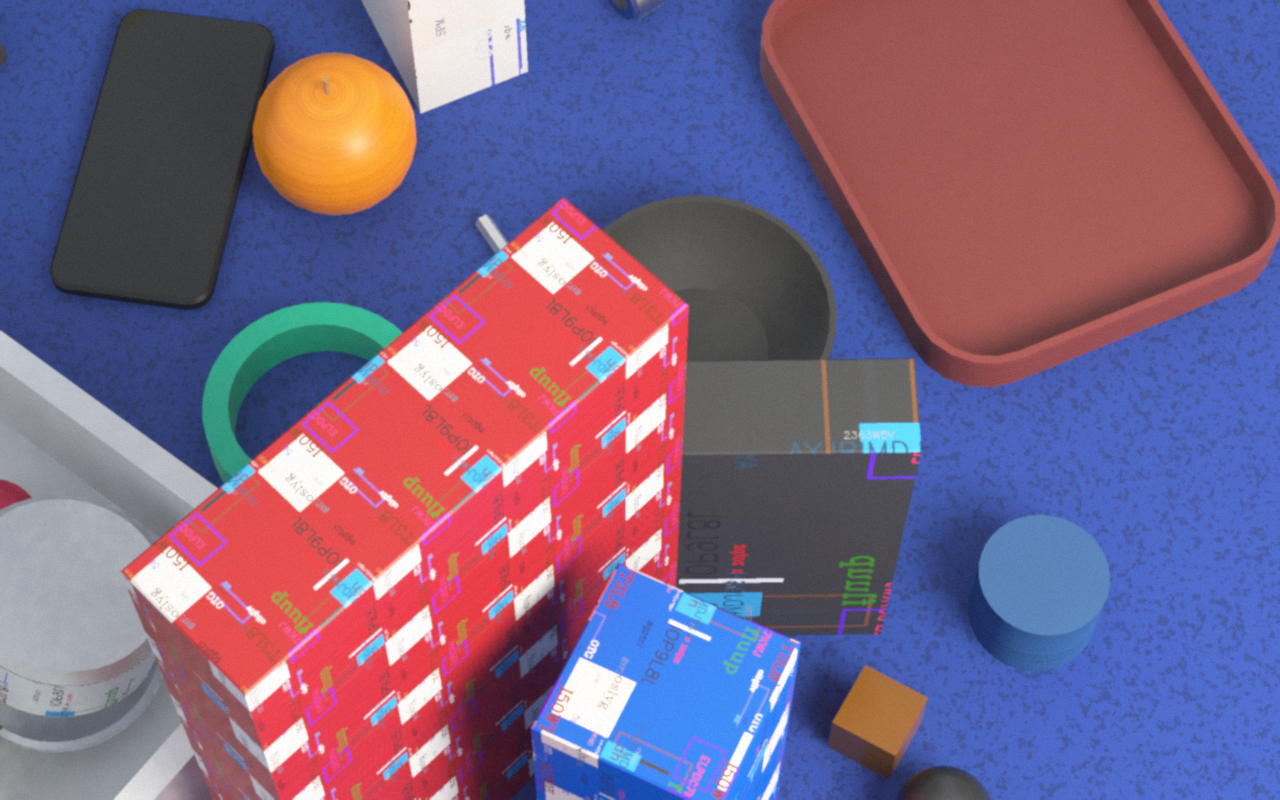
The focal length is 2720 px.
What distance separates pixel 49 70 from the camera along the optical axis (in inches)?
49.78

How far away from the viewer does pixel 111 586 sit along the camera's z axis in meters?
1.067

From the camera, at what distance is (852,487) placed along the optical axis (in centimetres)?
100.9

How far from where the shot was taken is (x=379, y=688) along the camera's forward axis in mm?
898

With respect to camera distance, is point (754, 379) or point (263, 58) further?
point (263, 58)

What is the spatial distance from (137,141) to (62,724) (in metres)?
0.281

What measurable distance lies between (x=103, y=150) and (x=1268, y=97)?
1.758 ft

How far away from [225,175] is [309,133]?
70 mm

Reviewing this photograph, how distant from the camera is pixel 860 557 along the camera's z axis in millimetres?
1066

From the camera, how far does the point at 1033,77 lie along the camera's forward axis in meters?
1.262

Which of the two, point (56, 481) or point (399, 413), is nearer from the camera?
point (399, 413)

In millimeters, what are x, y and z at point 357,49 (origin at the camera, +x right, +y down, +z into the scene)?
(-132, -164, 1271)

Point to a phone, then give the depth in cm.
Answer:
(163,160), 123.2 cm

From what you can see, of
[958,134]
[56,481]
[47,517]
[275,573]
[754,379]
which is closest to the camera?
[275,573]

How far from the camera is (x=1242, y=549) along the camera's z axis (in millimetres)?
1156

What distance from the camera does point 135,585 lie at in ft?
2.722

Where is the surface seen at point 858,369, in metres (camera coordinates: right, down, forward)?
(0.080, -0.011, 0.998)

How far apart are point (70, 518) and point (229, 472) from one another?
0.281 ft
